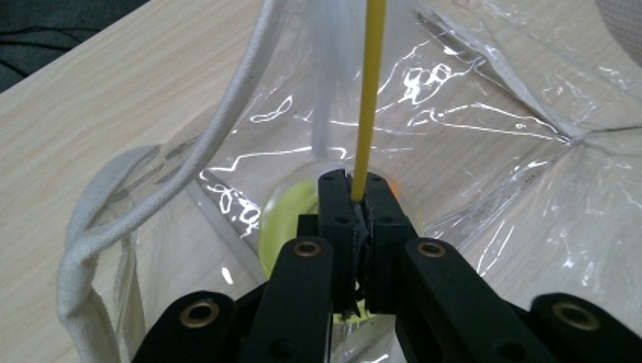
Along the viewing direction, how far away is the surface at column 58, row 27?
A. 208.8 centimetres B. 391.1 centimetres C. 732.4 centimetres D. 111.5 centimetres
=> D
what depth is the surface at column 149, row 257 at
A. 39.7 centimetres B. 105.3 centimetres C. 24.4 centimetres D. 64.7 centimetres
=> C
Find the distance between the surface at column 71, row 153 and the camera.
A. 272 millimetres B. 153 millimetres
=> A
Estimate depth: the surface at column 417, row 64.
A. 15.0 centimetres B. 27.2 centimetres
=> B
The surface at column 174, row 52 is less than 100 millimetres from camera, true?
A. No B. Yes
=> A
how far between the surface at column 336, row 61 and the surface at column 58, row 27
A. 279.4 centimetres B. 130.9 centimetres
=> B
